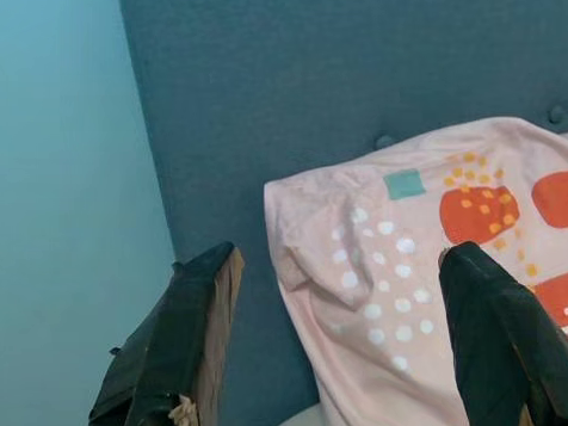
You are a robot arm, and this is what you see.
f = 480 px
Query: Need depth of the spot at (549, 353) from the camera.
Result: 70 millimeters, roughly.
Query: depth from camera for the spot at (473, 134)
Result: It's 440 millimeters away.
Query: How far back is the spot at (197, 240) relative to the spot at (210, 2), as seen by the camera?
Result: Close to 87 millimeters.
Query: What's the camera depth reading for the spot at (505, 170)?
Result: 422 millimeters.
